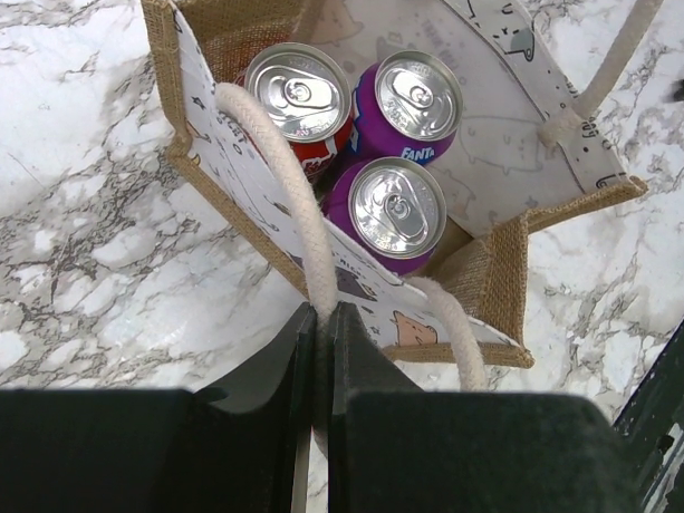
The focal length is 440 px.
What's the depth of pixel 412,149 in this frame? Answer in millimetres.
Somewhere near 238 millimetres.
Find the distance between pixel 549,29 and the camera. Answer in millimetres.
Estimated at 436 millimetres.
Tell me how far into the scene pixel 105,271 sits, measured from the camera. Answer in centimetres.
28.4 centimetres, roughly.
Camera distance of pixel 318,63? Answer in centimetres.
That's 22.4 centimetres.
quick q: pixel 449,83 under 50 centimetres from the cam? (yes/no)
Yes
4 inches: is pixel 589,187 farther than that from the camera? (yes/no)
Yes
